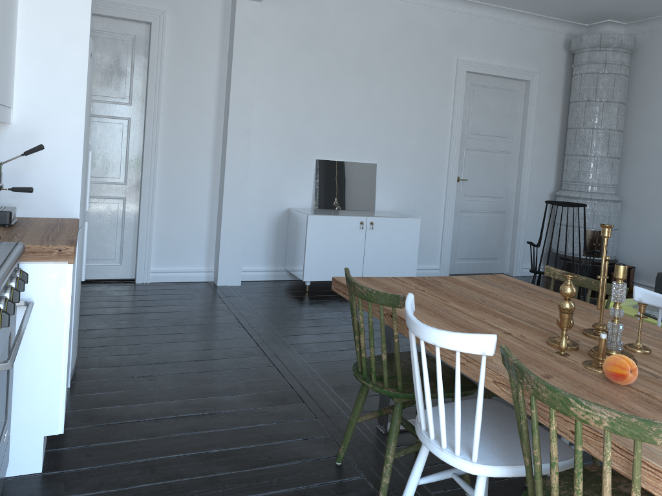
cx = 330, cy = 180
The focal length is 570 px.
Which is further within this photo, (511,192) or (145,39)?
(511,192)

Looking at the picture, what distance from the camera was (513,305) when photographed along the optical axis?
2435 millimetres

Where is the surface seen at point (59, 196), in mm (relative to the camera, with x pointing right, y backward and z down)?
(-1360, -2847, 79)

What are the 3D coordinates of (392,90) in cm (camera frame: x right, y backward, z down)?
(65, -607, -96)

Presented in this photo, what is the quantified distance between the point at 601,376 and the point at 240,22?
14.4ft

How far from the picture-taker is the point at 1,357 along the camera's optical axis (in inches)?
70.7

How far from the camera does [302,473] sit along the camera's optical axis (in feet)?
7.57

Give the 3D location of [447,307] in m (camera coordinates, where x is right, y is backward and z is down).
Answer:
(0.47, -2.31, 0.52)

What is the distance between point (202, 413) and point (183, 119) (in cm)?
311

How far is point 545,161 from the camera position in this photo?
6.96 metres

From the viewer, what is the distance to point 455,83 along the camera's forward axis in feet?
20.9

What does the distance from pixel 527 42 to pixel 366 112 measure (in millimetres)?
2274

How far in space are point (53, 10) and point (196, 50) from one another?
2.51m

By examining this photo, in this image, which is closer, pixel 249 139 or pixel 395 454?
pixel 395 454

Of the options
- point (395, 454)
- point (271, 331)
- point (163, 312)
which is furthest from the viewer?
point (163, 312)

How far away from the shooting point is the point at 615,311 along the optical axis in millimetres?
1812

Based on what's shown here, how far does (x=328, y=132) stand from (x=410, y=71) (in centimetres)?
116

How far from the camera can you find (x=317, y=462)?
240 cm

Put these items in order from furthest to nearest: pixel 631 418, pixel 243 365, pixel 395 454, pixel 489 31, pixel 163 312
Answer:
pixel 489 31, pixel 163 312, pixel 243 365, pixel 395 454, pixel 631 418

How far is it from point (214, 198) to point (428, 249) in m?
2.48

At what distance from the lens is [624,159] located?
6.76m

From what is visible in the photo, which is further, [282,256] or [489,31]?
[489,31]

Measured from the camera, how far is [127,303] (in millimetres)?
4517
